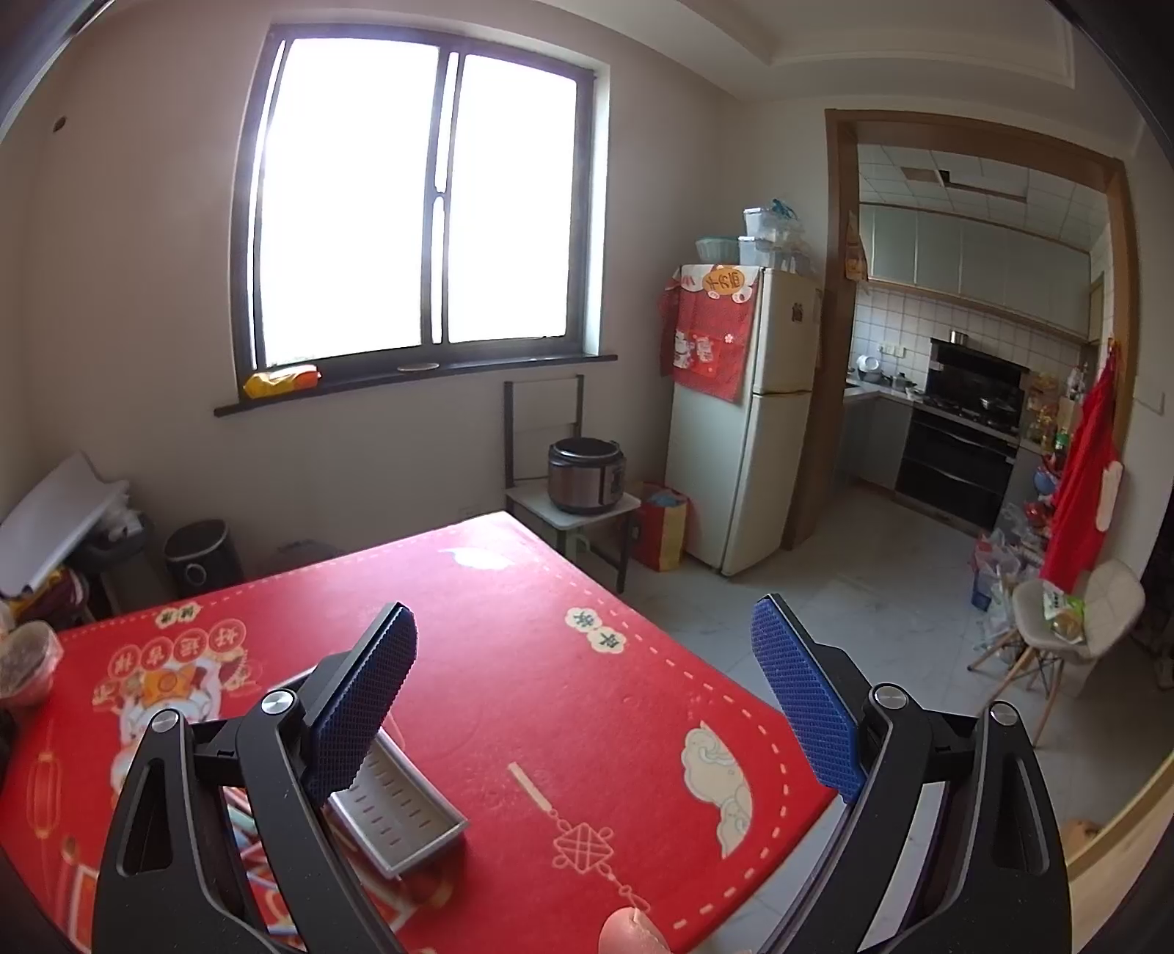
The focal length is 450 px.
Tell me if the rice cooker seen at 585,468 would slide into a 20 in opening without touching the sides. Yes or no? yes
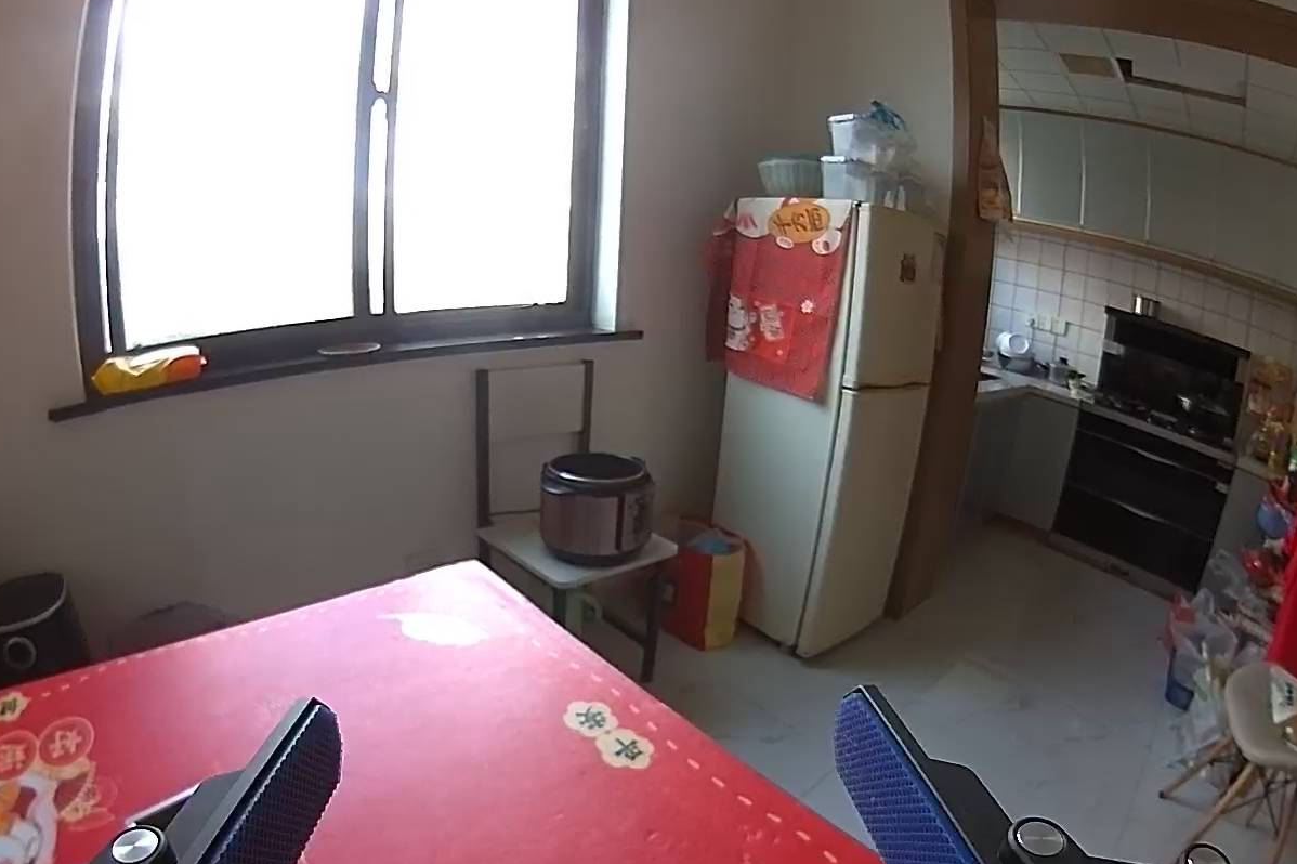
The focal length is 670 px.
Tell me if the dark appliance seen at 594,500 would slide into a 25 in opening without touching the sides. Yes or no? yes
